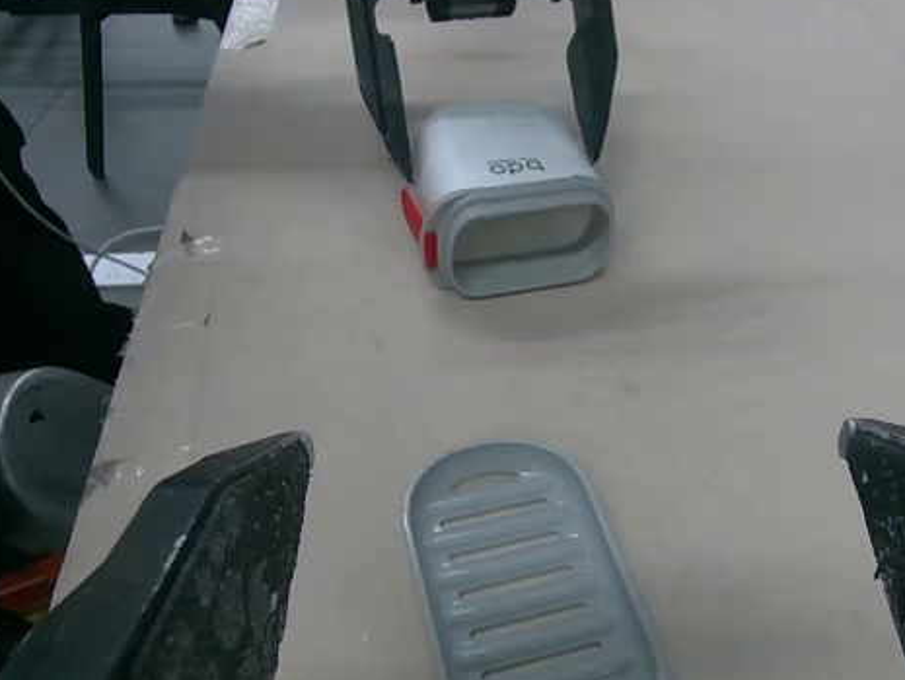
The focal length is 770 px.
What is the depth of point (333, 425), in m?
0.249
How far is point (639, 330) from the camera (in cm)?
28.5
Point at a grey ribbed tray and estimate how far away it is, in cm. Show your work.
Pixel: (547, 657)
Edges: (437, 642), (628, 580)
Size in the image = sqrt((628 - 437)**2 + (642 - 580)**2) = 201 px
True size ~ 5.6 cm
Depth = focal length * true size / size in the image = 770 * 5.6 / 201 = 21.5 cm
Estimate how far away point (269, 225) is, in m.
0.313
